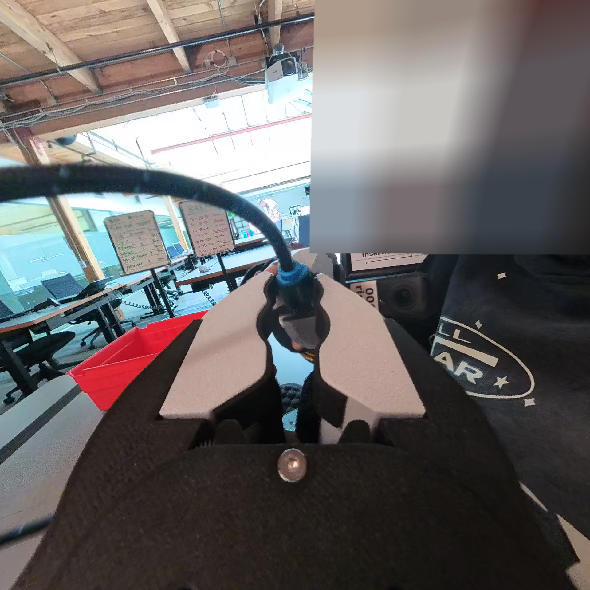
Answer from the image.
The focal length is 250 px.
Give me the depth of pixel (573, 438). In m, please.
=> About 0.14 m.
Tell me which of pixel (108, 407) and pixel (243, 72) sits nearer to the lens.
=> Pixel (108, 407).
Estimate the distance that separates pixel (243, 72) and pixel (6, 268). In m, please.
=> About 4.88 m.
In three-dimensional space, how far apart are pixel (152, 301) and pixel (108, 407)? In m, please.
=> About 4.03 m.
Find which of pixel (6, 268) and pixel (5, 374) lies farther from the camera.
=> Pixel (6, 268).
How far is pixel (573, 438) away from pixel (480, 450)? In m, please.
=> About 0.15 m.
Please tell me the depth of pixel (480, 450) as seen from the camera. In m, please.
=> About 0.06 m.
distance camera pixel (152, 301)
In m, please.
=> About 4.03 m.
